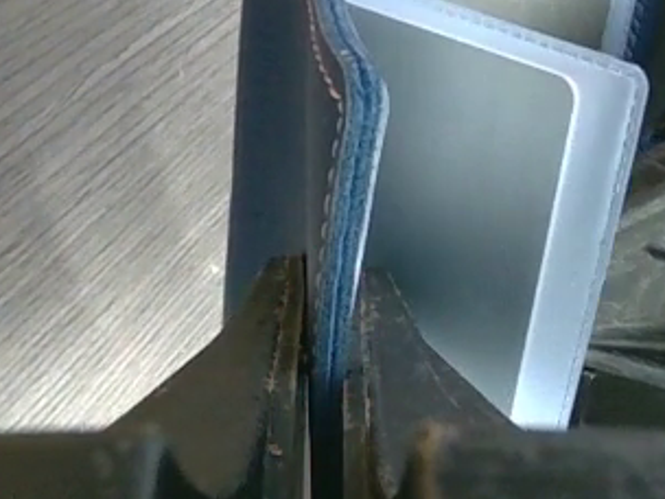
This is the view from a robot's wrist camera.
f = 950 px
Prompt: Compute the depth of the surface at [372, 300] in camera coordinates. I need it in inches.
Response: 4.8

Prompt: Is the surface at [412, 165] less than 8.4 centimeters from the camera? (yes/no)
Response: no

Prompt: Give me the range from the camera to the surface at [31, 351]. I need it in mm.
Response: 216

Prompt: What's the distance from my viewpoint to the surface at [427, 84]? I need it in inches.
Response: 4.9

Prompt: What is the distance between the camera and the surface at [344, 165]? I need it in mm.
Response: 106

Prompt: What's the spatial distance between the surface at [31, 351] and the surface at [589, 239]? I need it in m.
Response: 0.138

